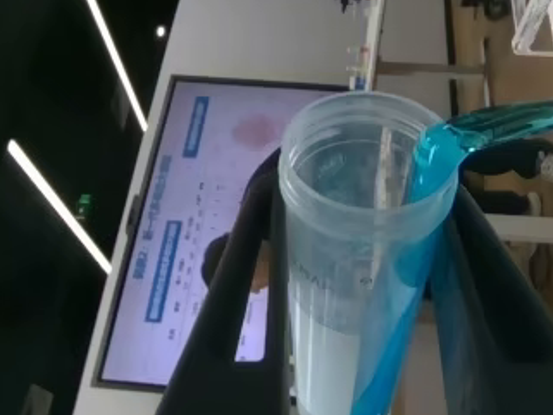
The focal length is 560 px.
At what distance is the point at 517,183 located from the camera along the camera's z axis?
2.479 metres

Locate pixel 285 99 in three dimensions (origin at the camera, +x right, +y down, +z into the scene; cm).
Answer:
(6.0, -66.4, 342.0)

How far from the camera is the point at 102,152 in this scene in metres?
5.087

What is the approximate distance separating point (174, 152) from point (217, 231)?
57.8cm

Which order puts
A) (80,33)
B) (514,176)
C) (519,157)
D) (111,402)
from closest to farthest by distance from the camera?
(519,157), (514,176), (111,402), (80,33)

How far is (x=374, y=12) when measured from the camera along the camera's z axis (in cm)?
256.5

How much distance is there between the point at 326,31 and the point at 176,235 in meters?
1.879

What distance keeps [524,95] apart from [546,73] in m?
0.252

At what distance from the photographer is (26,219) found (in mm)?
4341

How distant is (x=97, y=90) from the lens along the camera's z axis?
5002mm

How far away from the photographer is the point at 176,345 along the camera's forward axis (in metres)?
2.790

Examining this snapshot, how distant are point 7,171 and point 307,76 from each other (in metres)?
2.295

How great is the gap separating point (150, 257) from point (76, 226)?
2.033 m

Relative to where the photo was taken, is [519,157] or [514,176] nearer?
[519,157]

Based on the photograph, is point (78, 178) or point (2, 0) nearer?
point (2, 0)

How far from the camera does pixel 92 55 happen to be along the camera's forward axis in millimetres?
4912

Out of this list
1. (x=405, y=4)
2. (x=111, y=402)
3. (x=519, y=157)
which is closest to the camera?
(x=519, y=157)

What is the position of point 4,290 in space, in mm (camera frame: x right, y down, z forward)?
(-1987, 607, 4183)

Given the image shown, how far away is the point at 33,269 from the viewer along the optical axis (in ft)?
14.525

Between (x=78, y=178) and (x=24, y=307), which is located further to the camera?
(x=78, y=178)

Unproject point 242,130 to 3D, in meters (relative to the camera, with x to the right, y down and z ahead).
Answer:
(-0.197, -0.460, 3.331)

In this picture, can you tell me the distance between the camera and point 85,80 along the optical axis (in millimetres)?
4864

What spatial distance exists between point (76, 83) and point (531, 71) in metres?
3.674
